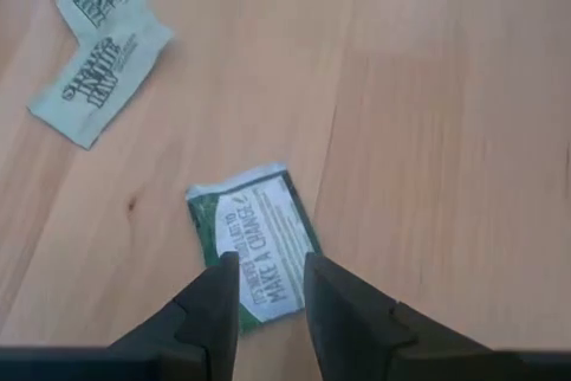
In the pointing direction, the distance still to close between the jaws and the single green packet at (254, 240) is 0.8 in.
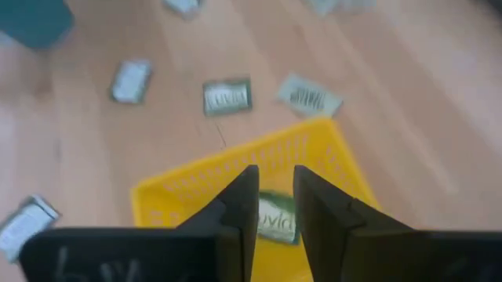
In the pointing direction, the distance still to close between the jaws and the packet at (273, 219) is 2.7 in.
